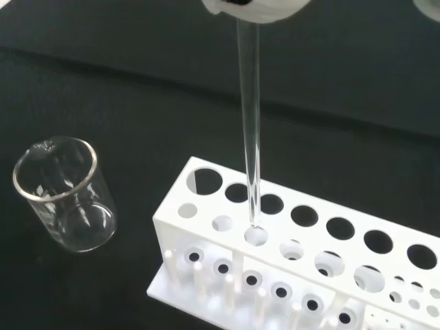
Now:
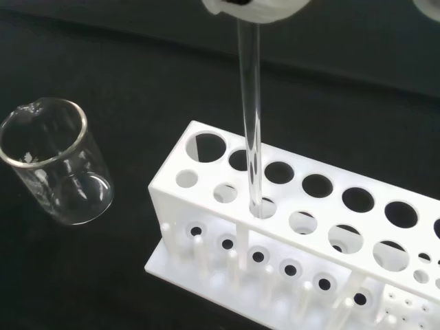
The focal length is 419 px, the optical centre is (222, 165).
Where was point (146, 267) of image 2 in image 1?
[147, 291]
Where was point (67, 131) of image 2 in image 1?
[78, 167]
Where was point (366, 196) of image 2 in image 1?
[347, 225]
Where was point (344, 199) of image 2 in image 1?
[328, 227]
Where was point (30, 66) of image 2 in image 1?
[36, 102]
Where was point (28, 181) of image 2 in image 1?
[41, 213]
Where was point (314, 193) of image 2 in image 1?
[301, 222]
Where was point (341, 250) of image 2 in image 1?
[327, 273]
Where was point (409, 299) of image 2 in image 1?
[388, 317]
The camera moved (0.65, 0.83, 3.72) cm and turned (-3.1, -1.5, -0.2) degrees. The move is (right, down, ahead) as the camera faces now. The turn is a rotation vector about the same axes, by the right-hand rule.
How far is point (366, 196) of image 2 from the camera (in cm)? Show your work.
Same point in image 1: (347, 225)
Lens distortion: small
With the camera's turn undone = (347, 225) rotated by (3.1, 1.5, 0.2) degrees = (358, 203)
Disparity in x = 358 - 366 = -8 px, too small to triangulate
Depth: about 39.7 cm
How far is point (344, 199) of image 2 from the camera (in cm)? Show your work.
Same point in image 1: (328, 227)
Lens distortion: small
With the camera's turn undone = (328, 227) rotated by (3.1, 1.5, 0.2) degrees = (339, 205)
Disparity in y = 205 - 199 = 6 px, too small to triangulate
Depth: about 39.6 cm
